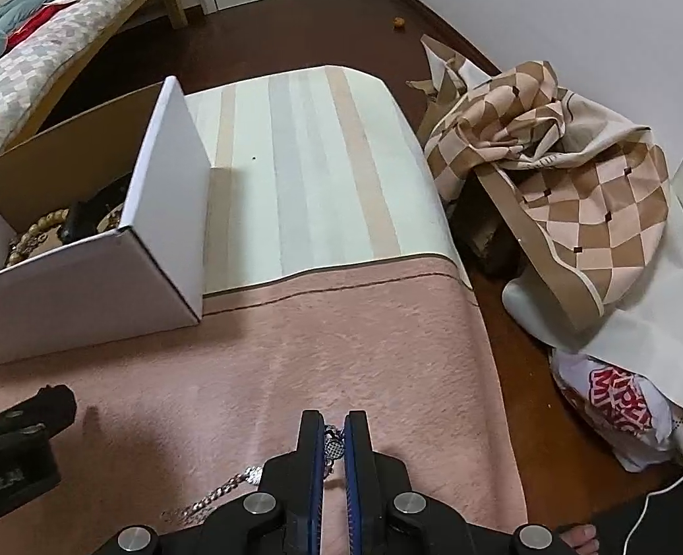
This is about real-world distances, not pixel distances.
Going straight from the point at [455, 292] to the point at [672, 354] covers 41.4 cm.
Of the point at [455, 292] and the point at [16, 134], the shallower in depth is the point at [455, 292].
Of the point at [149, 433] and the point at [546, 376], the camera is closer to the point at [149, 433].
